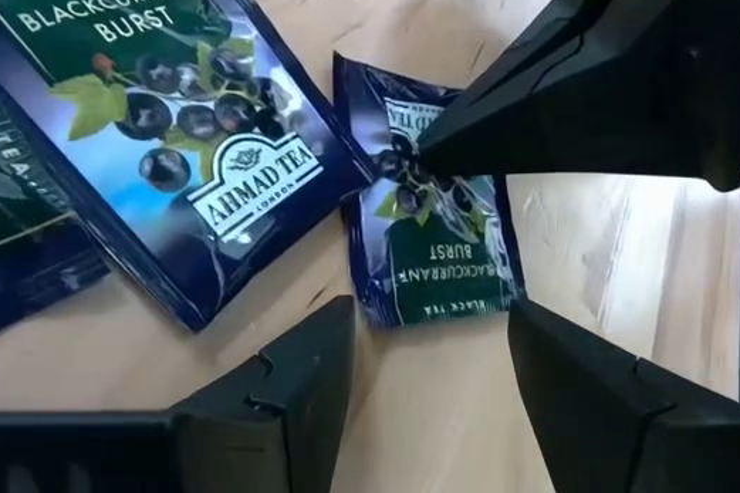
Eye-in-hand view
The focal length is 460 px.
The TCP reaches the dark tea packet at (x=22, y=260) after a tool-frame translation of 7.2 centimeters left, 2.7 centimeters up and 2.8 centimeters back.
